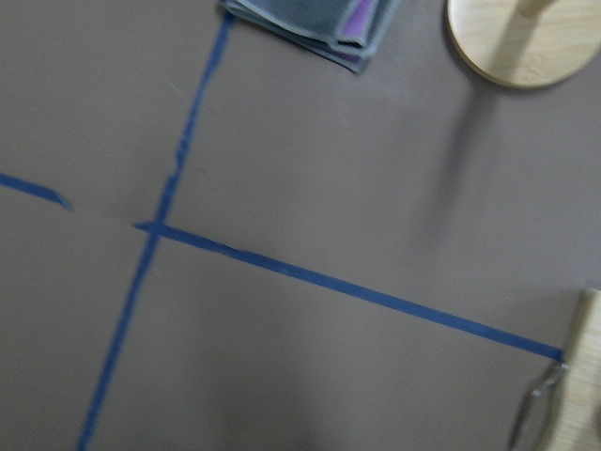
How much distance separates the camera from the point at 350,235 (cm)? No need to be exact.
35 cm

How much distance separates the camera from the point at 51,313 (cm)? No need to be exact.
36 cm

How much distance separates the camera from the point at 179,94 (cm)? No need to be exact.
35 cm

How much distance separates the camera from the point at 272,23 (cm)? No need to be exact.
34 cm

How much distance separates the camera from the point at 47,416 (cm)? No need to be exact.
36 cm

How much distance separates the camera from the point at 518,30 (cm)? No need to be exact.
33 cm

